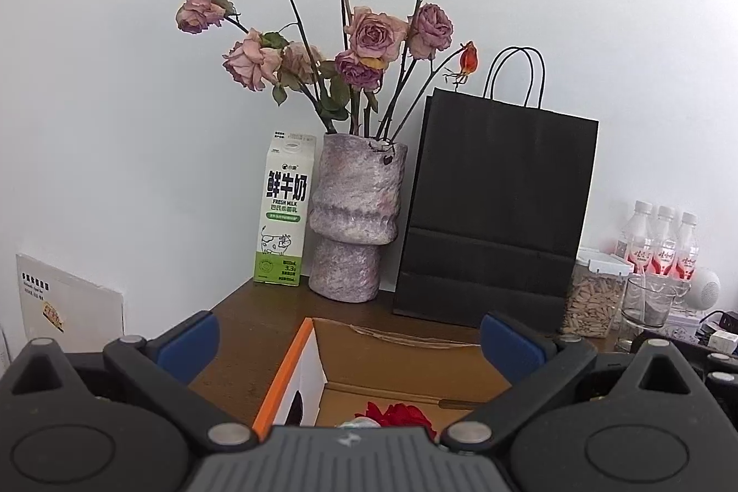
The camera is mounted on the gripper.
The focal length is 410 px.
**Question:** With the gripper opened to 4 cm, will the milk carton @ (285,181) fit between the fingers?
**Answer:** no

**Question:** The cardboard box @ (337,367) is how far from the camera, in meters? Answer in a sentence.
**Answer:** The cardboard box @ (337,367) is at a depth of 0.362 m.

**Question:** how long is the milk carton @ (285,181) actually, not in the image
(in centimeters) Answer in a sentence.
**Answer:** The physical length of the milk carton @ (285,181) comes to roughly 23.3 cm.

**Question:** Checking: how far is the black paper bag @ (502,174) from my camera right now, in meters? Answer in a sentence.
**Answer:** Relative to the camera, the black paper bag @ (502,174) sits at a depth of 0.548 m.

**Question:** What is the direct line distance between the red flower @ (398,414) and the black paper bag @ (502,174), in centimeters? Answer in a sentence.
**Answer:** The black paper bag @ (502,174) lies at a distance from the red flower @ (398,414) of about 39.0 cm.

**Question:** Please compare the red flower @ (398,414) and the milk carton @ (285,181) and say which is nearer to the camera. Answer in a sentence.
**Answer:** The nearer to the camera, of the red flower @ (398,414) and the milk carton @ (285,181), is the red flower.

